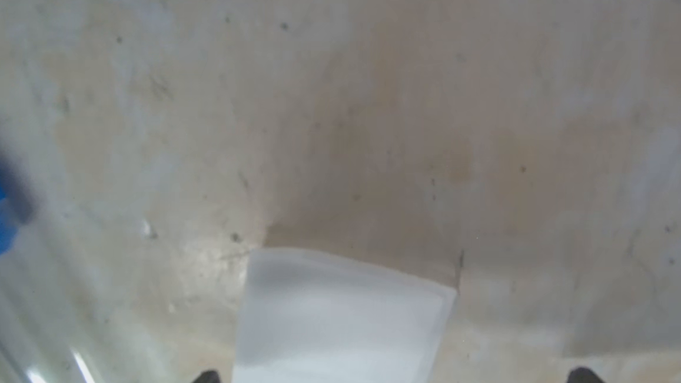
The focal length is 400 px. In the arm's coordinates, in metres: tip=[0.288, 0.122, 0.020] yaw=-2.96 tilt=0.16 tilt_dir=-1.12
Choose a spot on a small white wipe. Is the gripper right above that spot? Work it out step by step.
Small white wipe: at (335, 346)
Going straight down, the gripper lands at: (402, 347)
Offset right in the image ≈ -0.017 m
Offset up in the image ≈ -0.001 m
Image right, in the arm's axes = (cos(yaw), sin(yaw)) = (cos(-2.96), sin(-2.96)) = (-0.984, -0.181)
Image up, in the arm's axes = (-sin(yaw), cos(yaw)) = (0.181, -0.984)
Move = offset right × image right + offset up × image up = -0.017 × (-0.984, -0.181) + (-0.001) × (0.181, -0.984) = (0.017, 0.004) m
Target = tip + move = (0.288, 0.122) + (0.017, 0.004) = (0.305, 0.126) m
Length of the move = √(0.017² + 0.004²) = 0.017 m
Lined up (within 0.02 m)? 0.017 < 0.02, so yes
